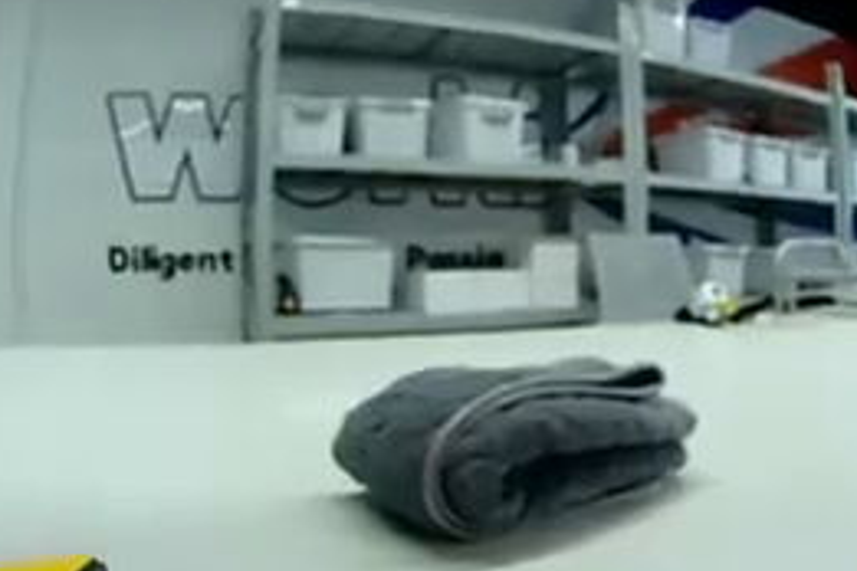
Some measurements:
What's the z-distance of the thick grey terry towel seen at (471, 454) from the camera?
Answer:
304 millimetres
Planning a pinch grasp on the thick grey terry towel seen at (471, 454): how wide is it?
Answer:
76 millimetres
